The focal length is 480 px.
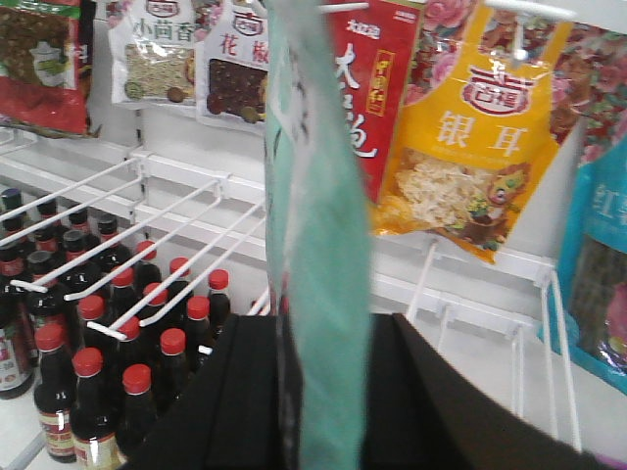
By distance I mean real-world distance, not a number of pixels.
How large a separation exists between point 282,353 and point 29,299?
0.798 meters

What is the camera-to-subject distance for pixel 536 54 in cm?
47.3

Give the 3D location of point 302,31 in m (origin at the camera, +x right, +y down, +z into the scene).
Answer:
(-0.002, -0.037, 0.095)

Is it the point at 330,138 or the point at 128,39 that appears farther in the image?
the point at 128,39

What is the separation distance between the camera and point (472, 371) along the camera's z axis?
747 mm

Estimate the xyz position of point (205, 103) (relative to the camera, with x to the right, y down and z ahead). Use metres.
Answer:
(-0.140, -0.151, 0.625)

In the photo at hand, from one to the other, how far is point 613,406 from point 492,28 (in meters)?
0.572

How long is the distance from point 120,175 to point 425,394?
0.805 metres

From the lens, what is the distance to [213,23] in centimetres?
57.0

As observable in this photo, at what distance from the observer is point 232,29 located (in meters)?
0.564

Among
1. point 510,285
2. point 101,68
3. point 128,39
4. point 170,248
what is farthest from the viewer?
point 170,248

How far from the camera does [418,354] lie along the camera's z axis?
0.094 metres

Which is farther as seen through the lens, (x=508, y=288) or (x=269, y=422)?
(x=508, y=288)

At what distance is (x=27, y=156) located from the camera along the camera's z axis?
857mm

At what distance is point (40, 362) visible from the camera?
631 millimetres

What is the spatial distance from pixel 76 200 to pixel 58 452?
0.393 metres

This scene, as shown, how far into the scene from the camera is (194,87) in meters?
0.623

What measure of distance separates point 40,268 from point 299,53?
0.757m

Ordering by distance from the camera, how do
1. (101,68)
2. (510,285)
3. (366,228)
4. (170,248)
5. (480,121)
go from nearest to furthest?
1. (366,228)
2. (480,121)
3. (510,285)
4. (101,68)
5. (170,248)

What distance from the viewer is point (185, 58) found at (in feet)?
1.989

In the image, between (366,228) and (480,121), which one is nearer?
(366,228)

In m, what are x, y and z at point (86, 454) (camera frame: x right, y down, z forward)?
(-0.294, 0.305, 0.632)

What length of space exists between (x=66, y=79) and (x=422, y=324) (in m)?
0.607
